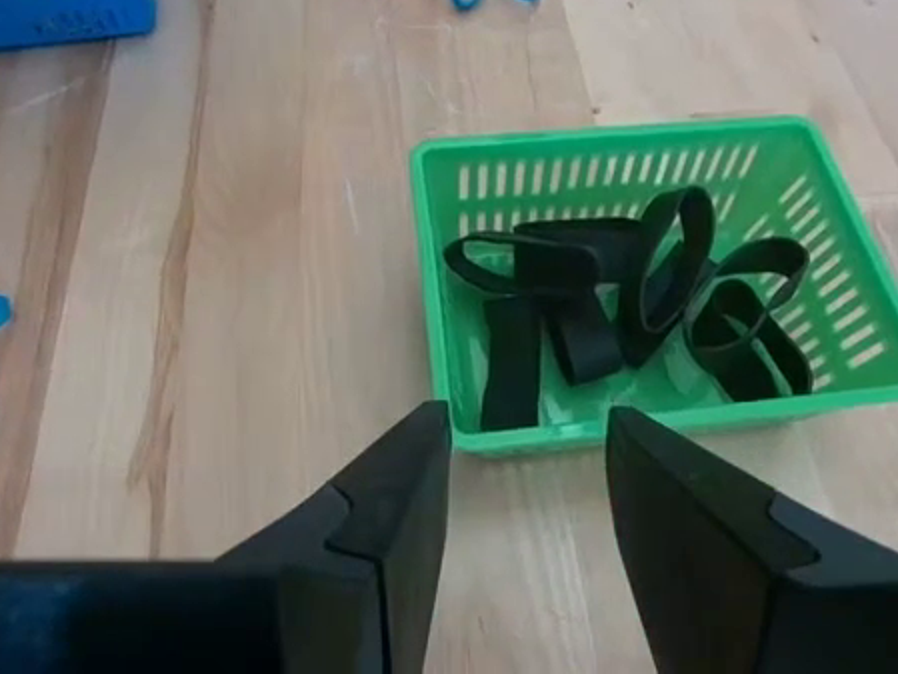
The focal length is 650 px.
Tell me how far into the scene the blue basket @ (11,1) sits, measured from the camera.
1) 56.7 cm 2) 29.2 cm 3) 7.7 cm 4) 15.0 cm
2)
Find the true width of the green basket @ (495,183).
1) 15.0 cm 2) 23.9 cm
1)
